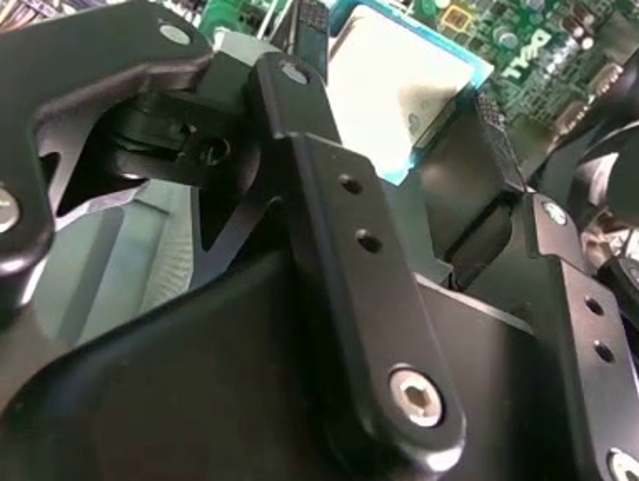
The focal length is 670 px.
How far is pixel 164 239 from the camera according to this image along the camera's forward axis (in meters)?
0.354

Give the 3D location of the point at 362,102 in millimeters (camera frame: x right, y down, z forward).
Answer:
(10, -32, 152)

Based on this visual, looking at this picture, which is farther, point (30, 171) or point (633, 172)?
point (633, 172)

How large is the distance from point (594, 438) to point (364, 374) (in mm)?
30

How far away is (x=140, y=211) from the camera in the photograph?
1.175 ft

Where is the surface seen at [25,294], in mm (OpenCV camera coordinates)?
(-30, 6, 69)

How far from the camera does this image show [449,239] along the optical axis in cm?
14.0

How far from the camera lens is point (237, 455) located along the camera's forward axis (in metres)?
0.062

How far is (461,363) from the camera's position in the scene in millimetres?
85

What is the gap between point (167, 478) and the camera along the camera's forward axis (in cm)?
5.7

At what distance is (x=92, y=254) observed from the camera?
1.051 ft

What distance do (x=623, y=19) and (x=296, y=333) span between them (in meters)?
0.262

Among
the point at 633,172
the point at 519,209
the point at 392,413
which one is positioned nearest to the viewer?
the point at 392,413

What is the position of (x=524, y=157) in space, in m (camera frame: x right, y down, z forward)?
(0.094, -0.038, 0.299)

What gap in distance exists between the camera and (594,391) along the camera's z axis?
0.083 meters

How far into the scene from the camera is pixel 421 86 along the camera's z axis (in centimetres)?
15.0

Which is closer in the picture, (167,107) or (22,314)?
(22,314)

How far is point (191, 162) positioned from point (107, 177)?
14 millimetres

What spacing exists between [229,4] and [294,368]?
23.5 cm

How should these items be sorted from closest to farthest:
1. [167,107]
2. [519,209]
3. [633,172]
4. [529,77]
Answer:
[167,107] → [519,209] → [633,172] → [529,77]

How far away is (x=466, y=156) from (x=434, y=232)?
19 mm

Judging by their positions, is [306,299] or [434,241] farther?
[434,241]

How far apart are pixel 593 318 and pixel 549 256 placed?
0.049ft
